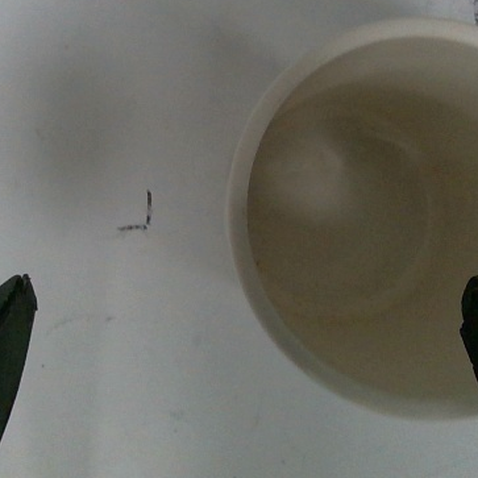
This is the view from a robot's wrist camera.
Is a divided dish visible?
Nope
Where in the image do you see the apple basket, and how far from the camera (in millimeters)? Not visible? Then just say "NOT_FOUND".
NOT_FOUND
